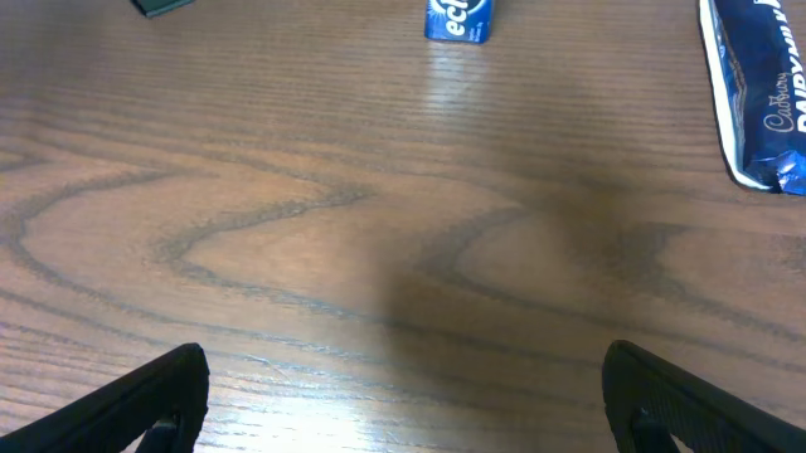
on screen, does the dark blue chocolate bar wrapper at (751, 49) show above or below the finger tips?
above
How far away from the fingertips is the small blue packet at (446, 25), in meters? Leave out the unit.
0.209
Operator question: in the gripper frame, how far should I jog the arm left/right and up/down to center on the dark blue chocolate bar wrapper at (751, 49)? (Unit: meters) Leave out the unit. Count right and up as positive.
[0.183, 0.067]
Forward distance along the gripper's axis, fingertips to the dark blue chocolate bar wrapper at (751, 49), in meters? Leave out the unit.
0.161
